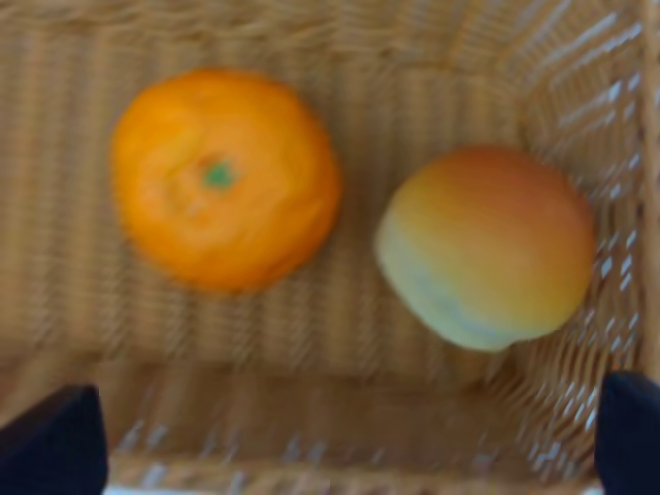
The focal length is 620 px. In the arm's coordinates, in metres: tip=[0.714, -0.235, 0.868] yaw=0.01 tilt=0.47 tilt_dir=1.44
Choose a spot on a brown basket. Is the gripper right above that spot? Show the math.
Brown basket: at (307, 386)
Going straight down, the gripper lands at: (319, 355)
Error right in the image ≈ -0.004 m
Error up in the image ≈ -0.010 m
Image right, in the arm's axes = (cos(yaw), sin(yaw)) = (cos(0.01), sin(0.01)) = (1.000, 0.010)
Image up, in the arm's axes = (-sin(yaw), cos(yaw)) = (-0.010, 1.000)
Move = error right × image right + error up × image up = -0.004 × (1.000, 0.010) + (-0.010) × (-0.010, 1.000) = (-0.004, -0.010) m
Target = tip + move = (0.714, -0.235) + (-0.004, -0.010) = (0.710, -0.245) m
Length of the move = √((-0.004)² + (-0.010)²) = 0.011 m
Lined up (within 0.02 m)? 0.011 < 0.02, so yes
